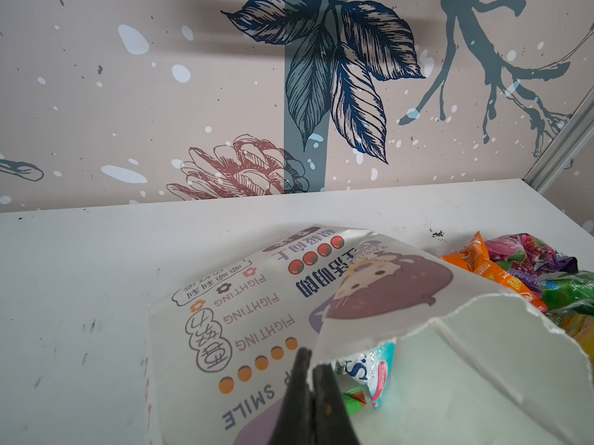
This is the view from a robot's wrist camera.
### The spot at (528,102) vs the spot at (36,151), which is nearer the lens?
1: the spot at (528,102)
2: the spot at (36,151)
2: the spot at (36,151)

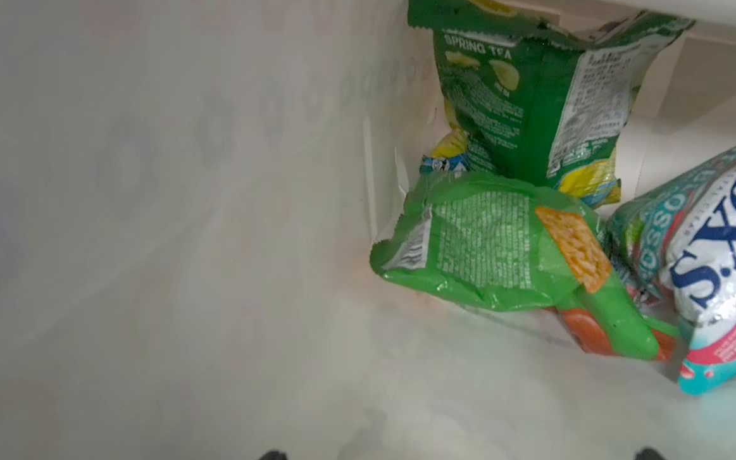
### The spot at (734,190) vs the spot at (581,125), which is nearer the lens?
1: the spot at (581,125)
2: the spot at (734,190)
2: the spot at (734,190)

